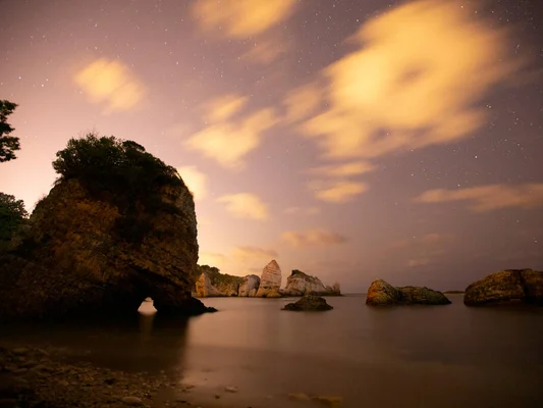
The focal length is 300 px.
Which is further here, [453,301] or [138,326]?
[453,301]

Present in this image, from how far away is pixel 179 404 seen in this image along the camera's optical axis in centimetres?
637

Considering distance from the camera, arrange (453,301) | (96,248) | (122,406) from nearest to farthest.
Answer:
(122,406) → (96,248) → (453,301)

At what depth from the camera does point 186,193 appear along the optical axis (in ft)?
103

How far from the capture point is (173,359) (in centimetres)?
1127

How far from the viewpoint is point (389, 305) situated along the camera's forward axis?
147 ft

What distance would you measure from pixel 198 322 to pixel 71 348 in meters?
13.2

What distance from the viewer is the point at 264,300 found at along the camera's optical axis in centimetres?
7990

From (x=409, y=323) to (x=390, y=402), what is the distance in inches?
720

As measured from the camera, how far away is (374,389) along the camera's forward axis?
25.7ft

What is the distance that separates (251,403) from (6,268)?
61.2 feet

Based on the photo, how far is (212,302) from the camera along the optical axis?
68.0m

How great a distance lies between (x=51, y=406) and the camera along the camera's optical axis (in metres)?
5.29

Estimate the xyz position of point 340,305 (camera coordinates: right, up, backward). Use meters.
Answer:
(12.19, -17.79, -52.93)

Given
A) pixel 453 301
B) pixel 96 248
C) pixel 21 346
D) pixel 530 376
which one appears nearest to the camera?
pixel 530 376

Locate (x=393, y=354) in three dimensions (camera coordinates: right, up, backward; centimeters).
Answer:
(509, -626, -1249)

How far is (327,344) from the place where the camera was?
15286 millimetres

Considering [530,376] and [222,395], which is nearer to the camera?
[222,395]

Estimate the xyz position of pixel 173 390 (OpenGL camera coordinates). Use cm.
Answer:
(-235, -448, -740)

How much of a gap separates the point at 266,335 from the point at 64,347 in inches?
415

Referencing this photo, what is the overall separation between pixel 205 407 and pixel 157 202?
2408cm

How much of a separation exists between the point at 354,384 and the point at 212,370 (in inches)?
175

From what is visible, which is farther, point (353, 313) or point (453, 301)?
point (453, 301)
